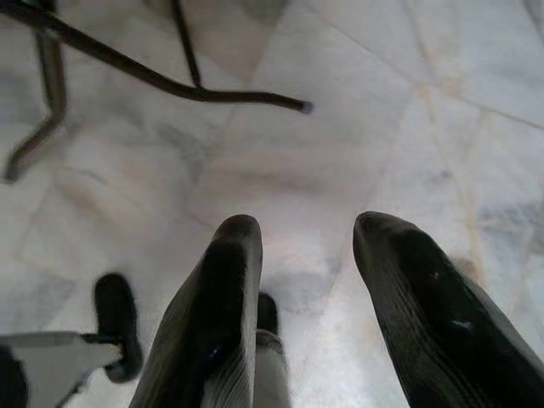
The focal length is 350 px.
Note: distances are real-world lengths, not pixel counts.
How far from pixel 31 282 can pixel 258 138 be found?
20.54 inches

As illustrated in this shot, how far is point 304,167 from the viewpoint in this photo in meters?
0.679

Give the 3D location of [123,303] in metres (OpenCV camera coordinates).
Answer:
(-0.271, 0.183, 0.623)

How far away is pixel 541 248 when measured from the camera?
0.656 metres

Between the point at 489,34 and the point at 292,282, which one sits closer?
the point at 292,282

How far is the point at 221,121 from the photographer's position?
0.706 m

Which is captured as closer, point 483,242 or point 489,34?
point 483,242

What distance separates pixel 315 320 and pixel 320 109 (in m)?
0.414

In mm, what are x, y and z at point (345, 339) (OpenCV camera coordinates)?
(133, 249, 621)

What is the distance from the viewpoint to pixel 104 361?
1.582 feet

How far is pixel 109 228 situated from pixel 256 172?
30.9 centimetres

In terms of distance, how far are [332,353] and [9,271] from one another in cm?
63.6

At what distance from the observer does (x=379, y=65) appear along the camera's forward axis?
72.3 centimetres

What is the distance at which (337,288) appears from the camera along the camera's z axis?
0.636 metres

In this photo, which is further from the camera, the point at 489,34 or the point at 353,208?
the point at 489,34

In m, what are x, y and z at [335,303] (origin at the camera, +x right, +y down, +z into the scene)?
(0.116, 0.187, 0.632)

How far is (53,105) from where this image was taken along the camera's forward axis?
519 millimetres

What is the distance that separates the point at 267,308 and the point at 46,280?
430 mm

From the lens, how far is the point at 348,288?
63.5 centimetres

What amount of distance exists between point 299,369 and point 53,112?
595 mm

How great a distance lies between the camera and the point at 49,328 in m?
0.641
